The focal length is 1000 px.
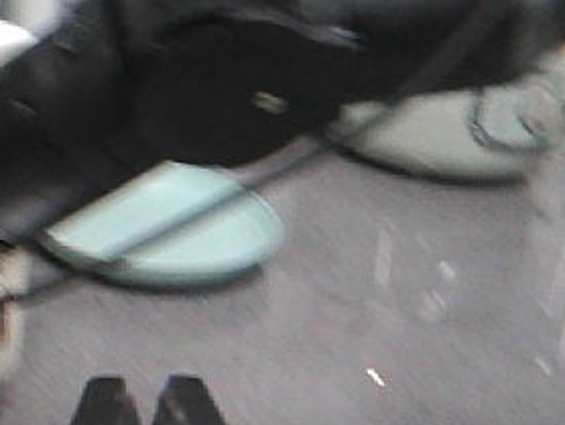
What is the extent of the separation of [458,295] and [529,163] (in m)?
0.25

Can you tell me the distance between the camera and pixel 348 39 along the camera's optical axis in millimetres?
259

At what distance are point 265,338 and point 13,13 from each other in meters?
0.35

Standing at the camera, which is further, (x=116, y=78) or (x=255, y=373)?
(x=255, y=373)

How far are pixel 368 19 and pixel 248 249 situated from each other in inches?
18.10

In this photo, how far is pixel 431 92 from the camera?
0.920ft

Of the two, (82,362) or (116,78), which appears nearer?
(116,78)

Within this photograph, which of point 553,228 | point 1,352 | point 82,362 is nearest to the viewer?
point 1,352

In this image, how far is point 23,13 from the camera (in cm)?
77.9

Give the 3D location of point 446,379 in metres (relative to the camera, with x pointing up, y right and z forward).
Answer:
(-0.096, 0.093, 0.608)

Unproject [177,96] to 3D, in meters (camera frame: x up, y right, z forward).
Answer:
(0.031, -0.028, 0.264)

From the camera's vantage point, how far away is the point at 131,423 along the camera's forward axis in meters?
0.10

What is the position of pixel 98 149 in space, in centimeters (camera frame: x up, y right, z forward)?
(1.8, -5.3, 28.3)

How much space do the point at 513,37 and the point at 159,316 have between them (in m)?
0.39

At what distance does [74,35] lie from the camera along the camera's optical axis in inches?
10.98

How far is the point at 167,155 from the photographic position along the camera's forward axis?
0.28 metres

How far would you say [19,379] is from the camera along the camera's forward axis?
1.735 ft

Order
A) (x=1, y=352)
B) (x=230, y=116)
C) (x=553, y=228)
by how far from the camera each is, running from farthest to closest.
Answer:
(x=553, y=228) → (x=1, y=352) → (x=230, y=116)

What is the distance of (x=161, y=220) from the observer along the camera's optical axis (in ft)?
2.40

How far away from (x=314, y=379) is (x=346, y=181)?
0.32 meters

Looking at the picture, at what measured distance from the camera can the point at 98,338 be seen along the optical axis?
0.58 m

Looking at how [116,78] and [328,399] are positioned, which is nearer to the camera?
[116,78]

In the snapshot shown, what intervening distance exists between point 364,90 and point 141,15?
0.06 metres
